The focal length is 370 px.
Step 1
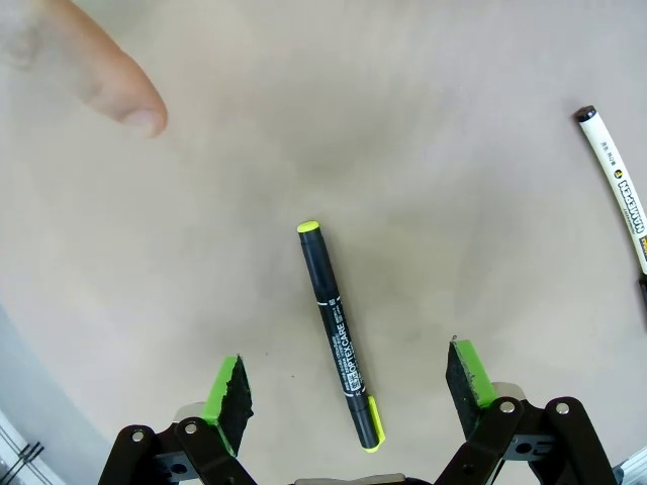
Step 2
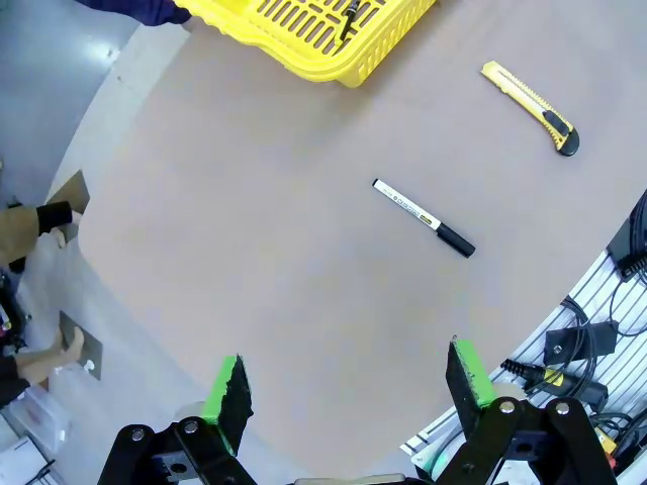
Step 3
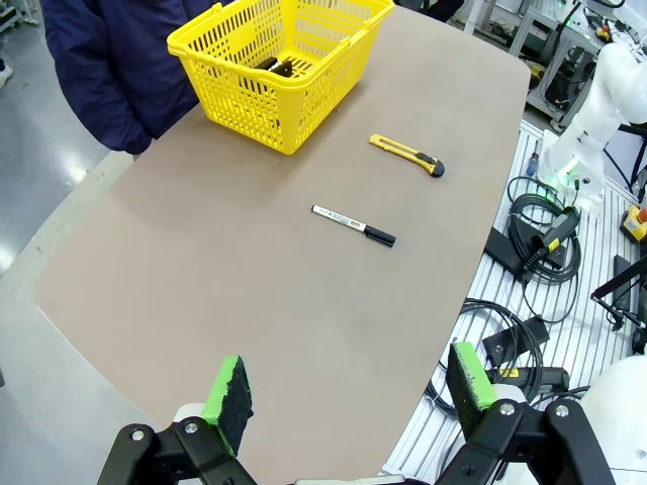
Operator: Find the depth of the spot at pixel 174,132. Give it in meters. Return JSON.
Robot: {"value_m": 0.625}
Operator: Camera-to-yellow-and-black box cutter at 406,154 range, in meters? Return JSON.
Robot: {"value_m": 0.626}
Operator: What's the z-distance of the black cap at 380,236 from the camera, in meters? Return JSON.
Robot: {"value_m": 0.546}
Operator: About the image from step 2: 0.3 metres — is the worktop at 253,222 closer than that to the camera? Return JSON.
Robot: {"value": false}
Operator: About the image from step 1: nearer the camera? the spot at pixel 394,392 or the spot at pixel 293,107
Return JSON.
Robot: {"value": "spot at pixel 293,107"}
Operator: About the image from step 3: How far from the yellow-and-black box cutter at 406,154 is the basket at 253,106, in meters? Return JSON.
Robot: {"value_m": 0.280}
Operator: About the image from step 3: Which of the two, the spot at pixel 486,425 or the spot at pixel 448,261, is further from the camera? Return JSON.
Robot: {"value": "spot at pixel 448,261"}
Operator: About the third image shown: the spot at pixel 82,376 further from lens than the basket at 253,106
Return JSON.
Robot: {"value": true}
